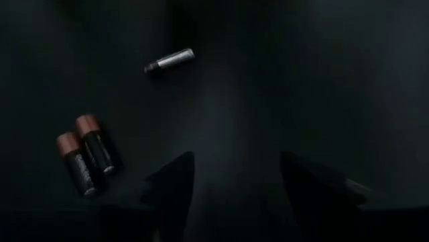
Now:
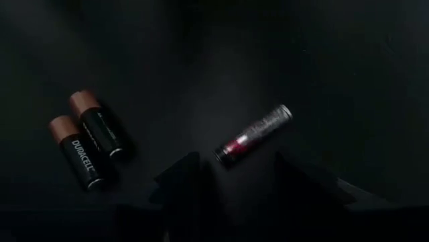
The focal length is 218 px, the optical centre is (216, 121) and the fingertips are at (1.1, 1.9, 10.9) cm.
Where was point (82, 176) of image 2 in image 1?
[80, 184]
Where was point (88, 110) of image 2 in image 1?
[90, 132]
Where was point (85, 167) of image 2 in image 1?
[84, 177]
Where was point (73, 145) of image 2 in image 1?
[76, 158]
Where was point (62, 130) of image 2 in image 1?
[67, 144]
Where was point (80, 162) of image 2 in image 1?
[79, 173]
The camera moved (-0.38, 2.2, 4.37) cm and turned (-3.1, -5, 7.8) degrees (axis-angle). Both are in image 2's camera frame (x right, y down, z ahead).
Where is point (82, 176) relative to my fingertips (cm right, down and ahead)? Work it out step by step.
In image 1: (80, 184)
Lens distortion: small
Corrected for the turn = (80, 184) rotated by (3.1, 5, -7.8) degrees = (115, 184)
Parallax in x = 115 - 82 = 33 px
Pixels from centre = 115 - 216 = -101 px
Depth = (focal length · move right - pixels from centre · move ahead) / parallax = (218 · (-0.38) - (-101) · 4.37) / 33 = (-82.84 - (-441.37)) / 33 = 358.53 / 33 = 10.9 cm
Right of the camera = (x - centre x) · depth / focal length = (82 - 216) · 10.9 / 218 = -6.7 cm
Down from the camera = (y - centre y) · depth / focal length = (176 - 121) · 10.9 / 218 = 2.8 cm
From the fingertips = (right, down, depth) - fingertips = (-6.7, 2.8, 10.9) - (1.1, 1.9, 10.9) = (-7.8, 0.9, 0.0) cm
Would the fingertips close on that exact spot? no
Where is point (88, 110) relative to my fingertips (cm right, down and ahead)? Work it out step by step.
In image 1: (90, 132)
Lens distortion: small
Corrected for the turn = (90, 132) rotated by (3.1, 5, -7.8) degrees = (116, 135)
Parallax in x = 116 - 88 = 28 px
Pixels from centre = 116 - 216 = -100 px
Depth = (focal length · move right - pixels from centre · move ahead) / parallax = (218 · (-0.38) - (-100) · 4.37) / 28 = (-82.84 - (-437)) / 28 = 354.16 / 28 = 12.6 cm
Right of the camera = (x - centre x) · depth / focal length = (88 - 216) · 12.6 / 218 = -7.4 cm
Down from the camera = (y - centre y) · depth / focal length = (110 - 121) · 12.6 / 218 = -0.6 cm
From the fingertips = (right, down, depth) - fingertips = (-7.4, -0.6, 12.6) - (1.1, 1.9, 10.9) = (-8.5, -2.5, 1.7) cm
Would the fingertips close on that exact spot? no
